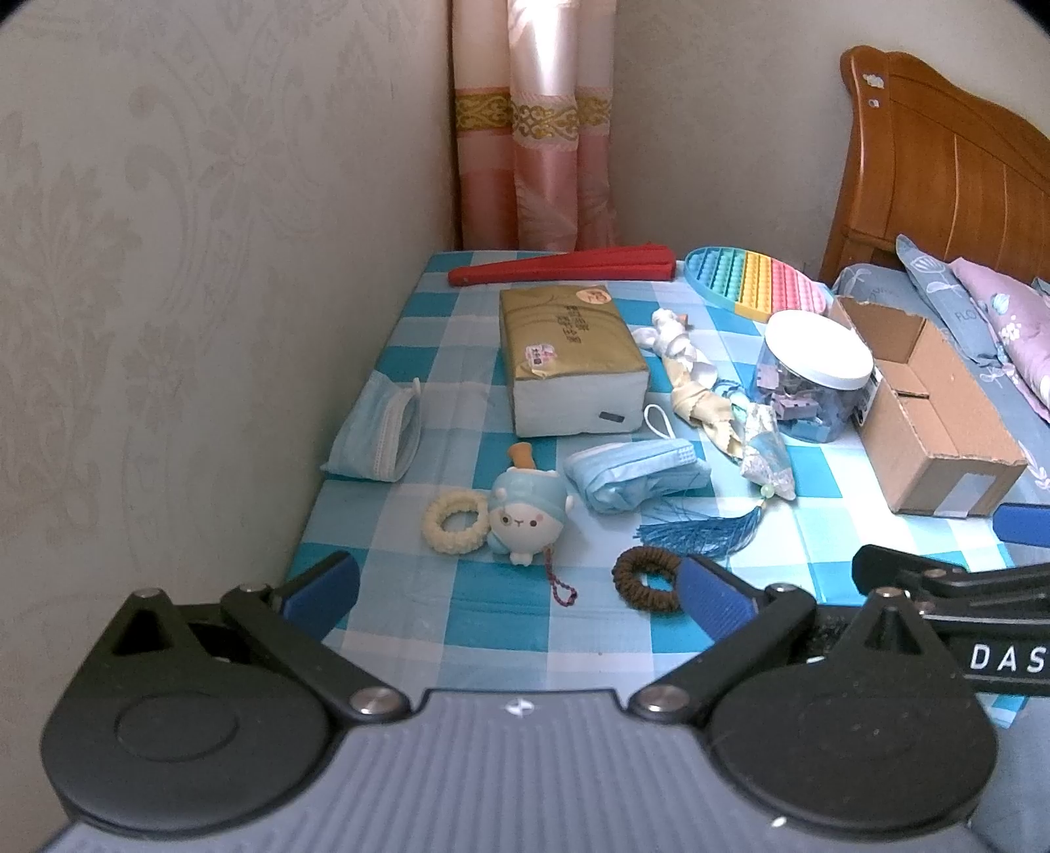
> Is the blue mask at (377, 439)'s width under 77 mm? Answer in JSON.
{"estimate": true}
